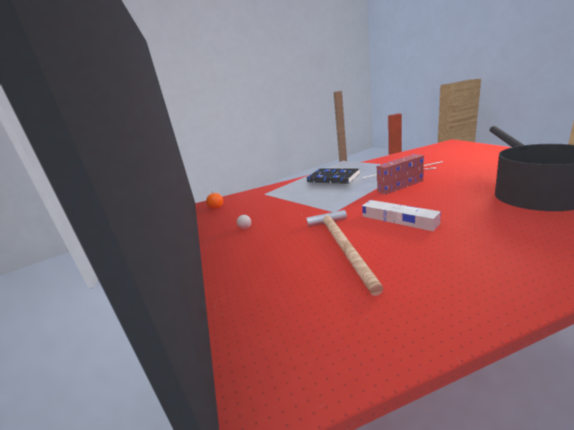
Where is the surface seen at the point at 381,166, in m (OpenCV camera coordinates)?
(0.299, -0.155, 0.930)

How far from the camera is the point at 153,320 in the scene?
219mm

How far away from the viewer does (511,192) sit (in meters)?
0.743

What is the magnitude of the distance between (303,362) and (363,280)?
0.193m

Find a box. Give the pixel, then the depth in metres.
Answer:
(402, 215), 0.739 metres

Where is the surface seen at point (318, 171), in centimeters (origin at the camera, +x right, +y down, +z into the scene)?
(13.4, -18.3, 123.4)

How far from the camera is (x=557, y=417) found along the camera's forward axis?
0.914m

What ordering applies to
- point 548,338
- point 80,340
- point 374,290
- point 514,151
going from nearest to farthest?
1. point 374,290
2. point 514,151
3. point 548,338
4. point 80,340

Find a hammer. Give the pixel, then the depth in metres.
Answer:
[347, 249], 0.640 metres

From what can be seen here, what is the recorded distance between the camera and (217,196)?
1.050m

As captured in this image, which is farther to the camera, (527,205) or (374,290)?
(527,205)

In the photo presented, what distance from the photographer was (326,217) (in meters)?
0.805

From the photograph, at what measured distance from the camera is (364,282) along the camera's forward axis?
1.785ft

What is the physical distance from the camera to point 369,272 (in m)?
0.551

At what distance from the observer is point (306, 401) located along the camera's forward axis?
1.221ft

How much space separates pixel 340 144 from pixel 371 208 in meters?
1.644

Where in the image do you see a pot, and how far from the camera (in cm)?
(534, 178), 68.8 cm

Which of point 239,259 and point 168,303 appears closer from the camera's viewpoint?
point 168,303

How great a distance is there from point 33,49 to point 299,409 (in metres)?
0.415

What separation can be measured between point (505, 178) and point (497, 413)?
0.771 m
